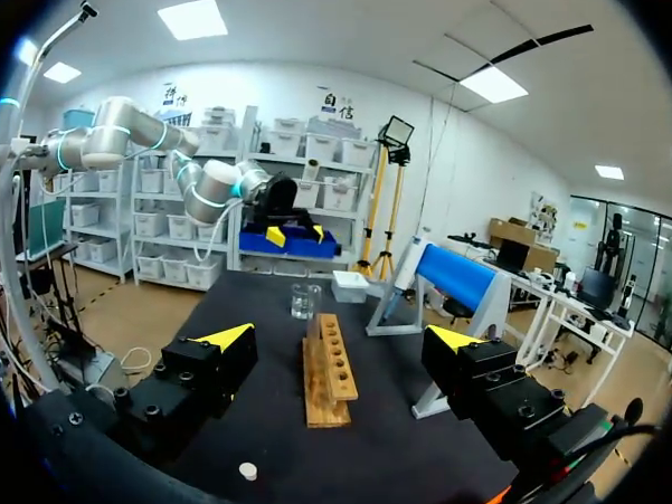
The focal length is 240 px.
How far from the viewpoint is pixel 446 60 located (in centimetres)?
152.0

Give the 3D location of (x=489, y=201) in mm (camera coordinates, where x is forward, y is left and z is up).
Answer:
(2880, -2240, 726)

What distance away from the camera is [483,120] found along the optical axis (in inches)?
99.79

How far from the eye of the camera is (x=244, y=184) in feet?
1.882

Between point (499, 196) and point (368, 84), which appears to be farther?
point (499, 196)

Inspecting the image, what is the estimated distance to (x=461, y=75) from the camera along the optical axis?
1.687 metres

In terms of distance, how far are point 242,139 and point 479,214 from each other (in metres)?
3.100

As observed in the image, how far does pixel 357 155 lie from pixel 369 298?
1.511 meters

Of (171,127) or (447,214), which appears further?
(447,214)

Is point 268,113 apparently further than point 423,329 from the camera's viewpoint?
Yes

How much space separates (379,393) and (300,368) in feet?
0.545

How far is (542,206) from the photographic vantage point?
309.1cm

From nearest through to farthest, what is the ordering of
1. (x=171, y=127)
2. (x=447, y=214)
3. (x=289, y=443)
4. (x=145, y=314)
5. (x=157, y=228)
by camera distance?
(x=289, y=443) < (x=171, y=127) < (x=145, y=314) < (x=157, y=228) < (x=447, y=214)

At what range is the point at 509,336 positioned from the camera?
1.886 meters

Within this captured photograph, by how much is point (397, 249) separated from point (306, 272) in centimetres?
114.9

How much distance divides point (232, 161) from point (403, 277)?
2.303m

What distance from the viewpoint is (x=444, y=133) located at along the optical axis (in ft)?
8.314

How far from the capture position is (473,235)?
7.478 feet

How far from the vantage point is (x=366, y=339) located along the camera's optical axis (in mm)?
570

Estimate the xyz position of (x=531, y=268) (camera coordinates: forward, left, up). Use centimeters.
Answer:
(234.6, -260.2, -24.5)

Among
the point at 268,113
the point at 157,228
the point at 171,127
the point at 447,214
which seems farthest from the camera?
the point at 447,214

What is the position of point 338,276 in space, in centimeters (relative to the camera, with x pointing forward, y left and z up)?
(81.3, -0.8, -8.5)

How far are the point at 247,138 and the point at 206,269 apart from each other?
122.2 cm
